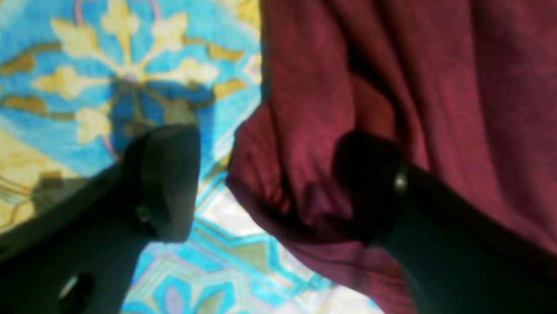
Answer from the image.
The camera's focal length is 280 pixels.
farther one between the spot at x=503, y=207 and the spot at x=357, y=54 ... the spot at x=503, y=207
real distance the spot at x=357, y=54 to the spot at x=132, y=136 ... 3.3 inches
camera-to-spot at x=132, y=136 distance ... 3.9 inches
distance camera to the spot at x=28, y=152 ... 3.7 inches
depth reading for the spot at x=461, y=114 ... 4.0 inches
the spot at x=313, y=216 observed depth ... 3.7 inches
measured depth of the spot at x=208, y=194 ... 4.3 inches
